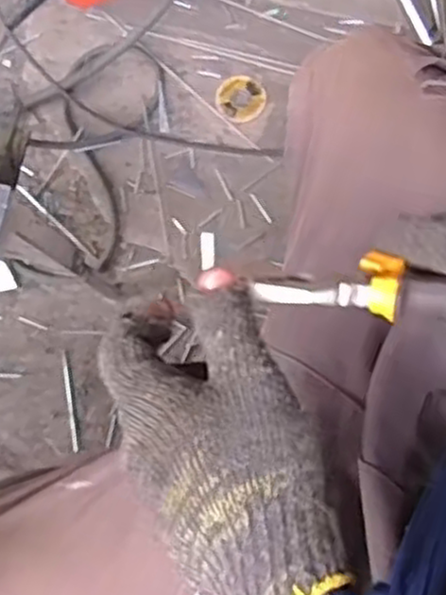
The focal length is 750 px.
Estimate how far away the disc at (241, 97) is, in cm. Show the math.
Opposite edges: (214, 100), (267, 100)
Real size ≈ 6.6 cm
Size in pixels = 267 − 214 = 53 px
Depth = focal length × real size / size in pixels = 750 × 6.6 / 53 = 93.4 cm
